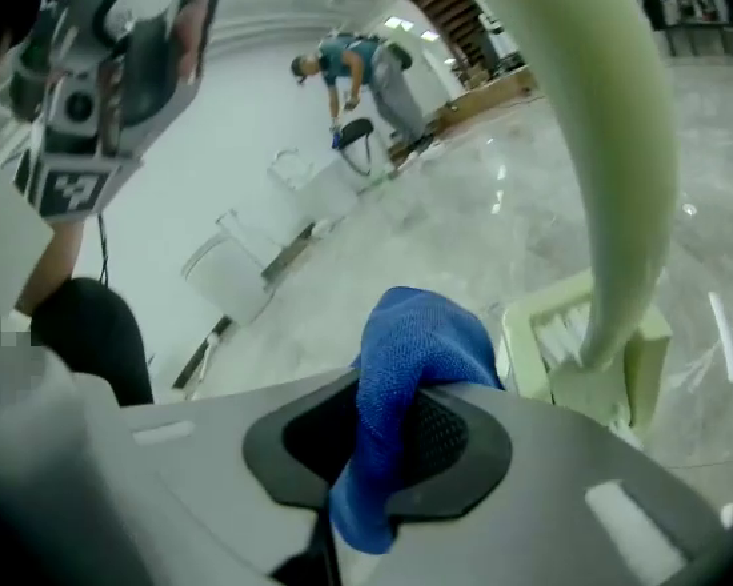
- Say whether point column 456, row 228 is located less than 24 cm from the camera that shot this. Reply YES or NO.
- NO
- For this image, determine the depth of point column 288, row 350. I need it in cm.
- The camera is separated from point column 288, row 350 by 55.3 cm.
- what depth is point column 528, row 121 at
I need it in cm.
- Point column 528, row 121 appears at a camera distance of 56.4 cm.
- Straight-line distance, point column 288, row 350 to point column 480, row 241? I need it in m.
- Going straight from point column 288, row 350 to point column 480, row 241 covers 0.549 m.
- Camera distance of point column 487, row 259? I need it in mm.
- Point column 487, row 259 is at a depth of 303 mm.
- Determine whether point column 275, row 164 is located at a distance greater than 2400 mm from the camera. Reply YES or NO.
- NO
